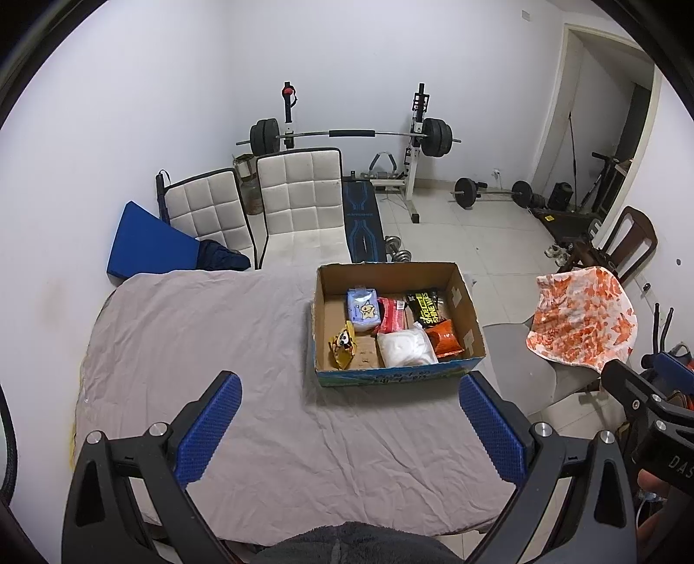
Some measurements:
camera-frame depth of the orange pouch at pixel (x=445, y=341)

55.6 cm from the camera.

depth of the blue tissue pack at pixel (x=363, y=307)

62.8 cm from the camera.

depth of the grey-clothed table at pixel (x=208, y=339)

60.5 cm from the camera.

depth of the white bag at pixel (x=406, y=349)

53.4 cm from the camera.

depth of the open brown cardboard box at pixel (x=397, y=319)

61.8 cm from the camera.

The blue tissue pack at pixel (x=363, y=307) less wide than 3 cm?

no

